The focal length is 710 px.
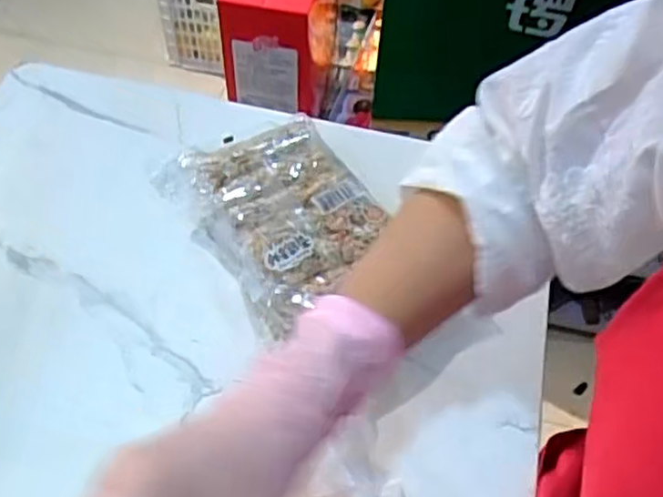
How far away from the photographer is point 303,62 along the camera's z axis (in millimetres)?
1269

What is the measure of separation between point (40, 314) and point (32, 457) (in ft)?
0.37

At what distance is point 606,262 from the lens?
347mm

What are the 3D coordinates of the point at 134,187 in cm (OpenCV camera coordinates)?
(-17.4, -5.4, 62.9)

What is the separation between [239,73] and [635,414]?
1101mm

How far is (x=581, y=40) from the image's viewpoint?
13.85 inches

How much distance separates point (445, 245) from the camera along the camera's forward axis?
377 mm

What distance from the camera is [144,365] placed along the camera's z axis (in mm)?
532

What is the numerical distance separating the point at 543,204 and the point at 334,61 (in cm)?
129.8

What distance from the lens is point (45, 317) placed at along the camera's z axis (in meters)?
0.54

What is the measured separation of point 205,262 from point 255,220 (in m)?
0.07

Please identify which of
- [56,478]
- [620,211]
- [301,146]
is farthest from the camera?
[301,146]

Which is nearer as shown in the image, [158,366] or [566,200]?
[566,200]

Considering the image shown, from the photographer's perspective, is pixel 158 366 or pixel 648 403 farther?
pixel 158 366

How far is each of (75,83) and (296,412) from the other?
1.667ft

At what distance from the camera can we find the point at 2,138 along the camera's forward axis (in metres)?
0.65

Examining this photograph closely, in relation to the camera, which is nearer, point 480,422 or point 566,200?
point 566,200

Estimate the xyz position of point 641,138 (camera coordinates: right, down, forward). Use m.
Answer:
(0.123, -0.043, 0.277)

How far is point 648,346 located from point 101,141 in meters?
0.53

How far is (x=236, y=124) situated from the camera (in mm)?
651

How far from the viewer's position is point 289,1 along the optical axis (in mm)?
1171

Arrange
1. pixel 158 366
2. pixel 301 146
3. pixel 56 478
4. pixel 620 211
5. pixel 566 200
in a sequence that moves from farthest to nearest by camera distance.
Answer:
1. pixel 301 146
2. pixel 158 366
3. pixel 56 478
4. pixel 566 200
5. pixel 620 211

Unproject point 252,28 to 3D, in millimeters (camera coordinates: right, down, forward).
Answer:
(-131, -367, 1179)
